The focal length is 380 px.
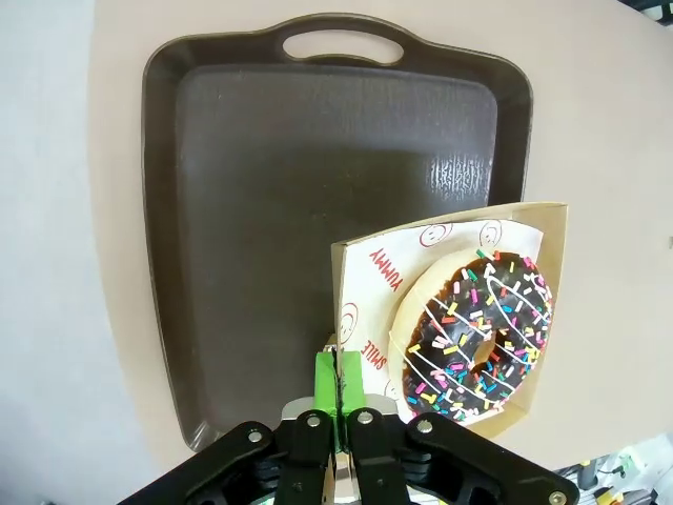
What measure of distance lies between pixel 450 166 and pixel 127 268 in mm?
286

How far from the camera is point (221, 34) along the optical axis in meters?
0.223

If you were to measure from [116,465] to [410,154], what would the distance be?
0.533 m

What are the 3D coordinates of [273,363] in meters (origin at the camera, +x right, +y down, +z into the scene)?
(-0.057, 0.097, 0.336)

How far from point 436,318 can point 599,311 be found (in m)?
0.309

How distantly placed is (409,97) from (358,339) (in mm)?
196

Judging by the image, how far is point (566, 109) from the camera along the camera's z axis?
0.881 ft

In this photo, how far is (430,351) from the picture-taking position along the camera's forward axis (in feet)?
0.506

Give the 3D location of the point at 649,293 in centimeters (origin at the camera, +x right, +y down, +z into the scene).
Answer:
(36.5, 4.1, 33.4)

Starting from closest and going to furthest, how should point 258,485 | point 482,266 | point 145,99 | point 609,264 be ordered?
point 258,485 → point 482,266 → point 145,99 → point 609,264

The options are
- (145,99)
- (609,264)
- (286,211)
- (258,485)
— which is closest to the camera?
(258,485)

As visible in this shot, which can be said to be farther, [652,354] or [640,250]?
[652,354]

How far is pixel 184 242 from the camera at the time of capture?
0.965 ft

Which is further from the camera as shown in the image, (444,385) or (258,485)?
(444,385)

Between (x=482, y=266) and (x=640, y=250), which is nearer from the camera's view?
(x=482, y=266)

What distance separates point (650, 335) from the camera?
356mm

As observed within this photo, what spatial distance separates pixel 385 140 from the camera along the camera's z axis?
0.895ft

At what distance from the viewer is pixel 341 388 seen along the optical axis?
12.3 centimetres

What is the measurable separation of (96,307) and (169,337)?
11.1 cm

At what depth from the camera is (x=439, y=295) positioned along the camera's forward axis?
0.484 feet

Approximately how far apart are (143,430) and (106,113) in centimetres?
34.4

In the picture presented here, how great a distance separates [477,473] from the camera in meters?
0.078

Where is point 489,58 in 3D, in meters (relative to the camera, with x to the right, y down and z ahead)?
(0.112, -0.145, 0.235)
